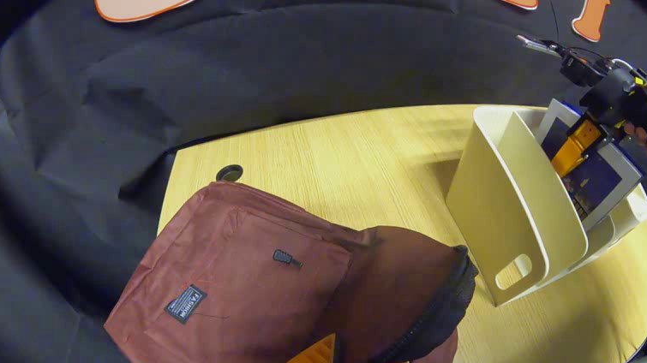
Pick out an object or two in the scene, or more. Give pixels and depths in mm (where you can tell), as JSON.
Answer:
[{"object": "bookshelf", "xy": [512, 200], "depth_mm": 268}, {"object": "book", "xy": [597, 179]}, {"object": "wooden table", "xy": [348, 165], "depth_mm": 530}, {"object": "maroon schoolbag", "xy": [272, 294], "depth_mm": 288}]

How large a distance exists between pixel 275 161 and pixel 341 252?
0.297 meters

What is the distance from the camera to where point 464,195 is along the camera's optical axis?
387mm

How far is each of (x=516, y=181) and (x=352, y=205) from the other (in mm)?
281

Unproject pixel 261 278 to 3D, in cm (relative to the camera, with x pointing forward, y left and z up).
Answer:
(30.0, 7.5, -12.8)

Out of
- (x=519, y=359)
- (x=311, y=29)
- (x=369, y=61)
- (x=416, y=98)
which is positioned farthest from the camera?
(x=416, y=98)

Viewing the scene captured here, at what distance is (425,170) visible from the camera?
19.97 inches

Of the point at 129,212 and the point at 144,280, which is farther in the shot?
the point at 129,212

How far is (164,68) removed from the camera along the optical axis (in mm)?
407

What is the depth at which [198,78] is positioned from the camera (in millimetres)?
446

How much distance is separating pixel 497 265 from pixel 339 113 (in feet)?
1.597

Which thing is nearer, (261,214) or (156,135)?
(261,214)

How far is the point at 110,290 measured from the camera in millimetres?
437

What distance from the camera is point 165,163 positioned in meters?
0.587

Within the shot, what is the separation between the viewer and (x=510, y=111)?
1.101ft

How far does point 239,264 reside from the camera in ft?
1.017

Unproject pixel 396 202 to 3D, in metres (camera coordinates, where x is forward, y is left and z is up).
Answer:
(0.458, -0.125, -0.039)

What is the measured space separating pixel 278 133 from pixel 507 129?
0.466 m
